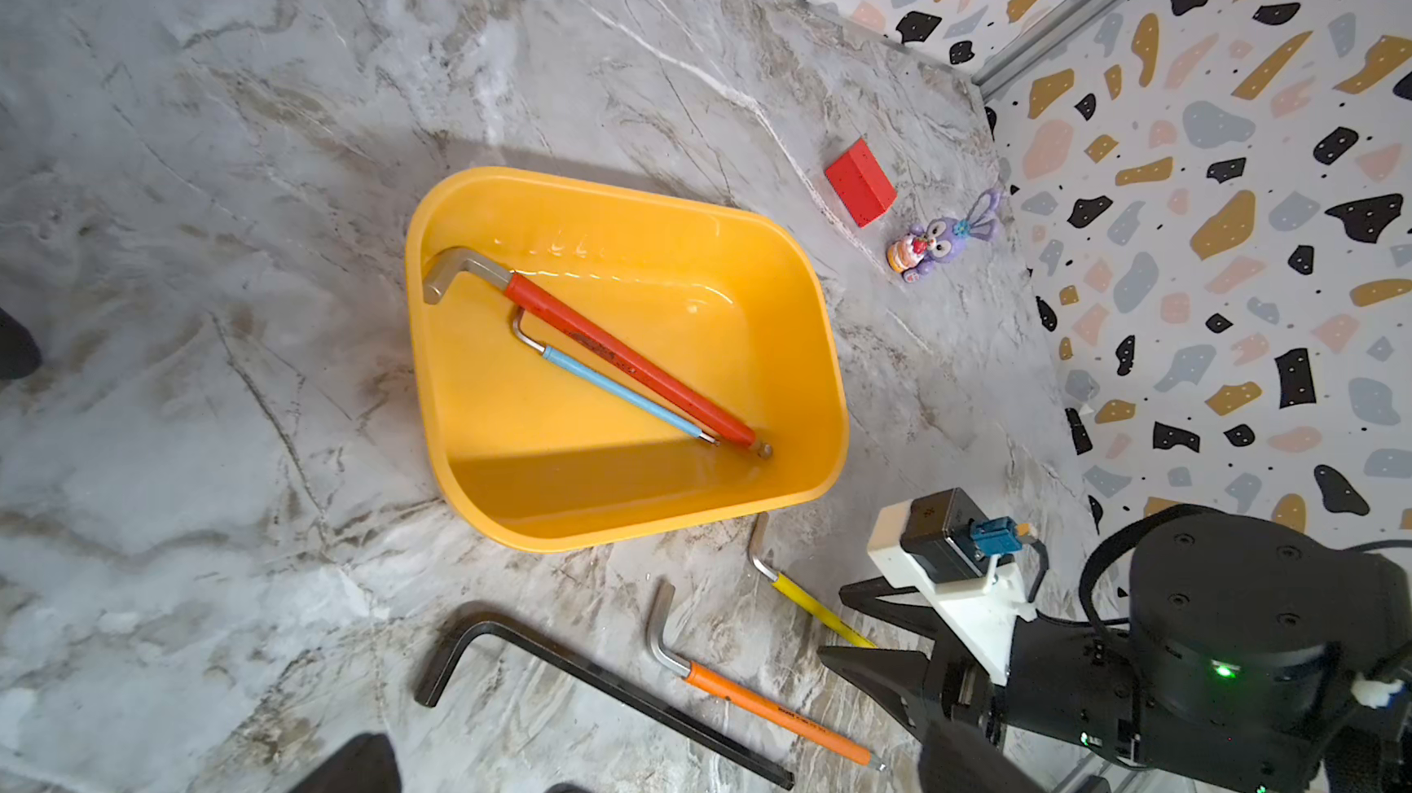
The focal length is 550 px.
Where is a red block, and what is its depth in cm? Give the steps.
Pixel: (857, 176)
Opposite edges: (843, 155), (880, 215)
Apparent span = √((880 − 843)² + (215 − 155)²) = 70 px
Real span ≈ 5.6 cm
Depth = focal length × real span / apparent span = 550 × 5.6 / 70 = 44.0 cm
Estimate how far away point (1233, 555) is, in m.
0.202
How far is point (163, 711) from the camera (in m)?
0.203
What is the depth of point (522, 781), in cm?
26.3
